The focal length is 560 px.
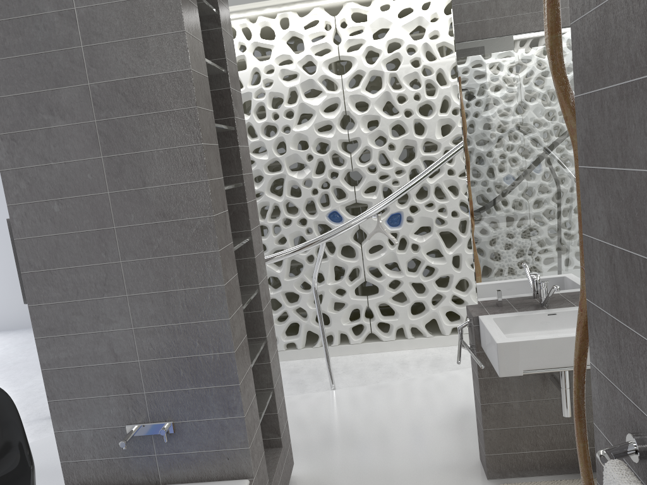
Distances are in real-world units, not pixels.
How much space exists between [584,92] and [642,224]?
0.30m

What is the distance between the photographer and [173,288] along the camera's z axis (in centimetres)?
215

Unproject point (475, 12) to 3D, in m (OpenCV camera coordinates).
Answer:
(0.70, -1.06, 2.58)

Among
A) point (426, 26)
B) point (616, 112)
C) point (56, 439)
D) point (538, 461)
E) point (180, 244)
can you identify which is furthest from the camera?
point (426, 26)

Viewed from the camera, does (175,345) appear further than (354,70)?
No

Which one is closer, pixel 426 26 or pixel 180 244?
pixel 180 244

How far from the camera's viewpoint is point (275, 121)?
4950mm

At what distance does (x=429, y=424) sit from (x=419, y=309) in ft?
8.84

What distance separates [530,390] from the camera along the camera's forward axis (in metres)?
2.70

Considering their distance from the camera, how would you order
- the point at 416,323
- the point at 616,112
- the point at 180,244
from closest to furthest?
1. the point at 616,112
2. the point at 180,244
3. the point at 416,323

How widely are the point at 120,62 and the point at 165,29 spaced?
0.20 meters

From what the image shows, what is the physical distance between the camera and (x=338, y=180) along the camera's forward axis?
16.4ft

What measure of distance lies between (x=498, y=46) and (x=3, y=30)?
6.74ft

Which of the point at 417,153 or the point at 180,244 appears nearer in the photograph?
the point at 180,244

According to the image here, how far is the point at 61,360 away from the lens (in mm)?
2232

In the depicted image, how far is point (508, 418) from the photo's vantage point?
2734mm

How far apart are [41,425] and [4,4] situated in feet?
11.8

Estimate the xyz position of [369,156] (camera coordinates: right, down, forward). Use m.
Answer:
(0.59, -1.09, 7.17)

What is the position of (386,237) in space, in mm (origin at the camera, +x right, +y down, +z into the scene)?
(570, -43, 5030)

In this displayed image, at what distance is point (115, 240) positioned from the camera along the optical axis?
2136 millimetres

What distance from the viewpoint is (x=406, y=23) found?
15.5ft

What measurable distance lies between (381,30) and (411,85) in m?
0.65

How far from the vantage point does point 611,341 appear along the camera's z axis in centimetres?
102
